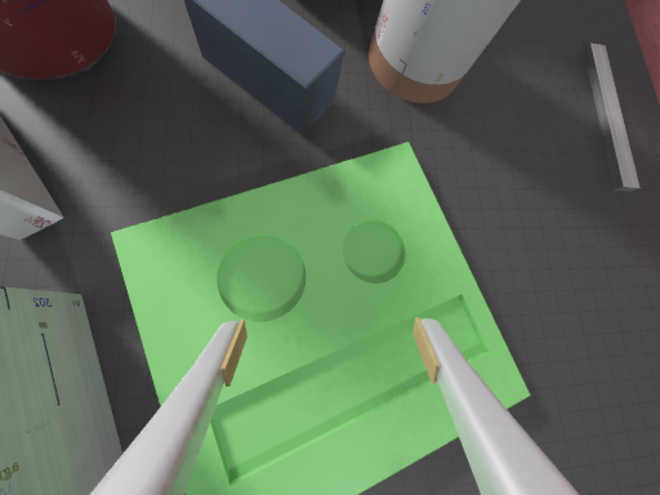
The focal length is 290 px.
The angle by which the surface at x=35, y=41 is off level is 90 deg.
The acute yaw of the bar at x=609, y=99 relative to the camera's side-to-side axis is 90 deg.
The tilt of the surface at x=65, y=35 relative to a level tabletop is 90 deg.
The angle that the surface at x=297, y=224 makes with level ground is 0 deg.
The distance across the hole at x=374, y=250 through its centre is 1.2 inches.
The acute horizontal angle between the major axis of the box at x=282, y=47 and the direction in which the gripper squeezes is 39 deg.
